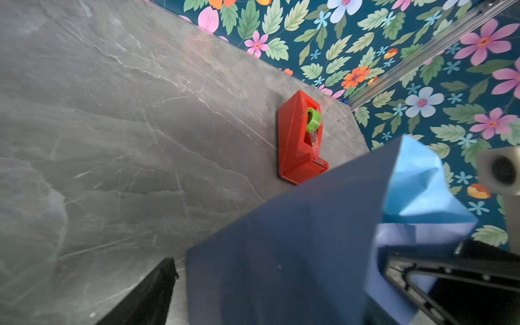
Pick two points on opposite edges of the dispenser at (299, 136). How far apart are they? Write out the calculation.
Real size ≈ 8.0 cm
Edge pixels: (277, 140), (322, 134)
Size in the image = sqrt((322 - 277)^2 + (140 - 134)^2) = 45 px
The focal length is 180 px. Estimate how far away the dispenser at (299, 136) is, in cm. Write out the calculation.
Distance = focal length * real size / size in the image = 180 * 8.0 / 45 = 32.0 cm
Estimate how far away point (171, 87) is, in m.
0.261
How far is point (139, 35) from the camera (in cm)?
26.5
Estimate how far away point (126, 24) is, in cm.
26.1
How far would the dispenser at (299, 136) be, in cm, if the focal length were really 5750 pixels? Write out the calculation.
Distance = focal length * real size / size in the image = 5750 * 8.0 / 45 = 1022.2 cm
